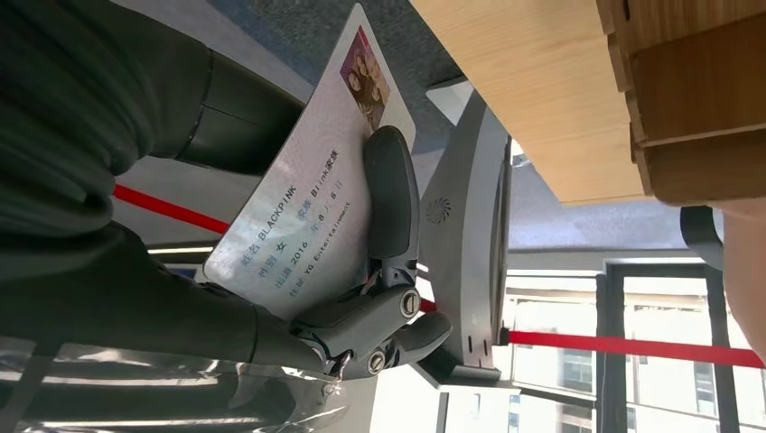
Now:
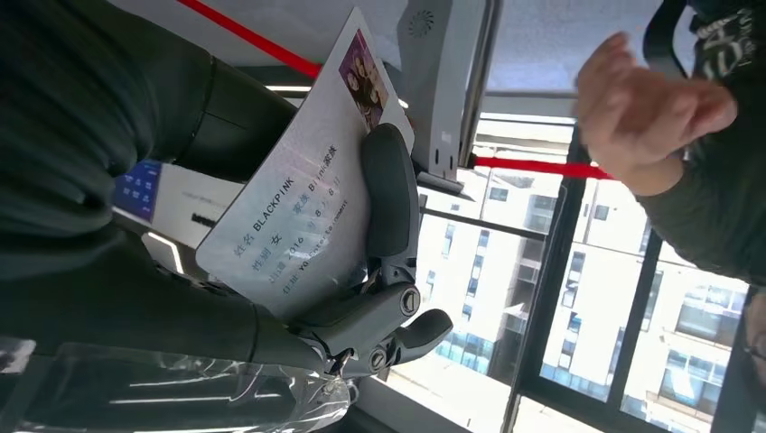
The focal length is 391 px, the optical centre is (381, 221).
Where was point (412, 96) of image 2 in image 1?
[437, 280]
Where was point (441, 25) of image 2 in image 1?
[459, 211]
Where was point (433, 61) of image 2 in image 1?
[455, 245]
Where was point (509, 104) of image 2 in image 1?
[525, 259]
